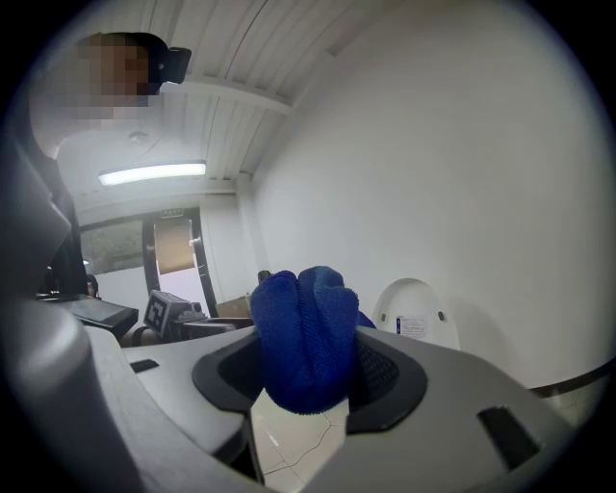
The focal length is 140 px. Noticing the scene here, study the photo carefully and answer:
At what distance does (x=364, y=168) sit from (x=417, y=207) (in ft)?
1.231

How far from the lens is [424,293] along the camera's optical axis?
1.653 feet

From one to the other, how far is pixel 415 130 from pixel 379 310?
2.987 feet

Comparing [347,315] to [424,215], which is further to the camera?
[424,215]

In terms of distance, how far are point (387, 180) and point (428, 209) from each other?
0.253 metres

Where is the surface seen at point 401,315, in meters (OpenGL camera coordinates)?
(0.431, -0.321, -0.573)

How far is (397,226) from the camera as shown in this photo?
0.635 meters

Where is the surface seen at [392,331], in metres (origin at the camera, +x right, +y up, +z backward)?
(0.406, -0.417, -0.595)

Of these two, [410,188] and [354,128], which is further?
[354,128]

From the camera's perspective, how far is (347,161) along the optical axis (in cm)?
82.7

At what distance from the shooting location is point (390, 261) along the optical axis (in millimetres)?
669

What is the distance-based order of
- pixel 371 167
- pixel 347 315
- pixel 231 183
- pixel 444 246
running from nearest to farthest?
1. pixel 347 315
2. pixel 444 246
3. pixel 371 167
4. pixel 231 183

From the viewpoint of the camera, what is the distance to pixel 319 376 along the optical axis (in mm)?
68

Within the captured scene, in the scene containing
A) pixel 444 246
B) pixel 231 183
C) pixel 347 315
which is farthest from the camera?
pixel 231 183

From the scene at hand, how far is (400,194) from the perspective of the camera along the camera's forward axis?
612 mm

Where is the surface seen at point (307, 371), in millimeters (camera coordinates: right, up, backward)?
(-1, -75, -72)

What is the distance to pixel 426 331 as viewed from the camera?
47.3cm

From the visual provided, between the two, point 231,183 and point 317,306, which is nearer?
point 317,306

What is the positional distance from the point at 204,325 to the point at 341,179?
3.171ft

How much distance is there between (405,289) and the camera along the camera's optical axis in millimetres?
573

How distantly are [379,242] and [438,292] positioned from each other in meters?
0.364

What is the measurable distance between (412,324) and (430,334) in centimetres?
9.3

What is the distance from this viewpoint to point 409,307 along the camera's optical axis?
550 millimetres
